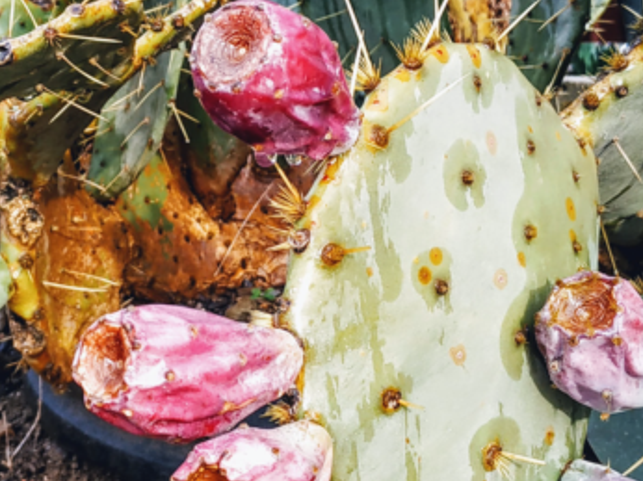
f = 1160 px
What's the end-to-end length of the pink cactus fruit at [183, 370]?
About 57 mm
Confirm or deny: the pink cactus fruit at [183, 370] is wider than 10 mm. Yes or no?
Yes
I'd like the distance from the camera to the pink cactus fruit at [183, 370].
About 291 mm
